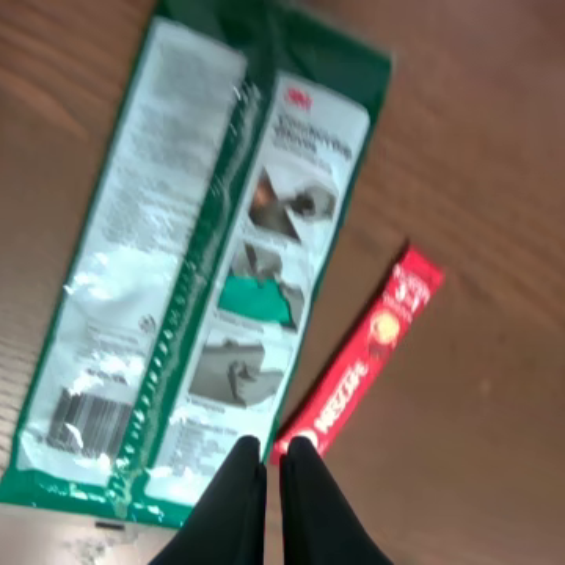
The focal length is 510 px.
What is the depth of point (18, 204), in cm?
25.8
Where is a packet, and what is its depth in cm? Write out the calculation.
Position in the image: (251, 107)
Edge pixels: (82, 233), (309, 308)
Apparent span = √((309 − 82)² + (308 − 233)²) = 239 px
Physical span ≈ 12.8 cm
Depth = focal length × physical span ÷ apparent span = 510 × 12.8 ÷ 239 = 27.3 cm
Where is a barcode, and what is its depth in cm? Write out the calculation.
Position in the image: (91, 416)
Edge pixels: (54, 415), (122, 435)
Apparent span = √((122 − 54)² + (435 − 415)²) = 71 px
Physical span ≈ 3.5 cm
Depth = focal length × physical span ÷ apparent span = 510 × 3.5 ÷ 71 = 25.1 cm
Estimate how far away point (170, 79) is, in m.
0.26
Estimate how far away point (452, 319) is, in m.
0.34
